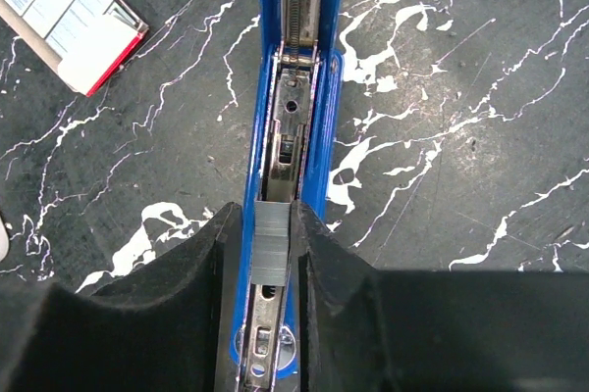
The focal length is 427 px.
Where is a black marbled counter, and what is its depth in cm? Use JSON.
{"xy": [508, 117], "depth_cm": 16.6}
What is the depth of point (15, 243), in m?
0.210
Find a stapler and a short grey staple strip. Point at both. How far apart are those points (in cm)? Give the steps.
Stapler: at (316, 117), depth ~ 15.0 cm
Short grey staple strip: at (270, 233), depth ~ 15.1 cm
Gap in the image plane ~ 4.4 cm
Depth gap = 15.1 - 15.0 = 0.1 cm
Total distance = sqrt(gap in the image plane**2 + depth gap**2) = sqrt(4.4**2 + 0.1**2) = 4.4 cm
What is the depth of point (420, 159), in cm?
17.4
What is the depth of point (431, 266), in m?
0.184
